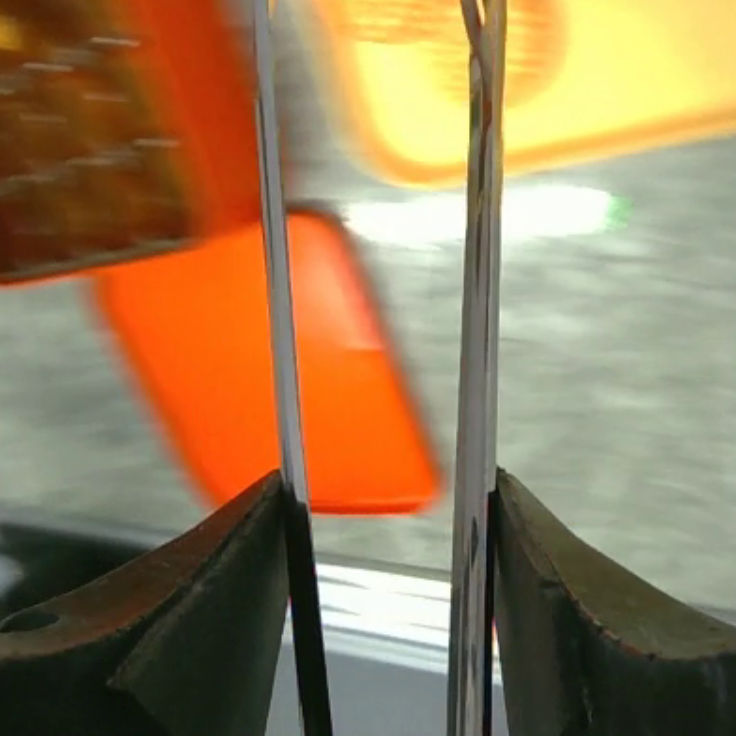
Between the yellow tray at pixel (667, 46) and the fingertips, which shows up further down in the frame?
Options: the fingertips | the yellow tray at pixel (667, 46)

the fingertips

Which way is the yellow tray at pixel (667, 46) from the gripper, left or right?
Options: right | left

right

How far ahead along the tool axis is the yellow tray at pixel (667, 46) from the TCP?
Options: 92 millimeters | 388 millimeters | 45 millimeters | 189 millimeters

189 millimeters

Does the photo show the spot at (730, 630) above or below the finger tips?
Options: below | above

below

